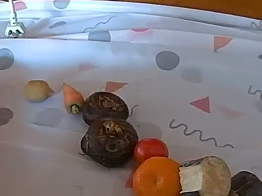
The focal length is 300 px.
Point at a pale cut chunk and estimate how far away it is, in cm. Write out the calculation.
Location: (205, 180)
Edge pixels: (179, 179), (231, 179)
Apparent span = 231 - 179 = 52 px
True span ~ 3.7 cm
Depth = focal length * true span / apparent span = 300 * 3.7 / 52 = 21.3 cm
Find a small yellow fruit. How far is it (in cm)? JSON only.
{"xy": [38, 90], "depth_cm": 32.5}
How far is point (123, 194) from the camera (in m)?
0.242
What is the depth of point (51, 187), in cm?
24.6
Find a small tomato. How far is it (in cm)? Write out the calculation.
Location: (150, 150)
Edge pixels: (133, 155), (166, 145)
Apparent span = sqrt((166 - 133)**2 + (155 - 145)**2) = 34 px
True span ~ 2.9 cm
Depth = focal length * true span / apparent span = 300 * 2.9 / 34 = 25.6 cm
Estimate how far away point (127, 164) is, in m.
0.265
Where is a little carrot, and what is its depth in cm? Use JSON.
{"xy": [71, 97], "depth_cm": 31.1}
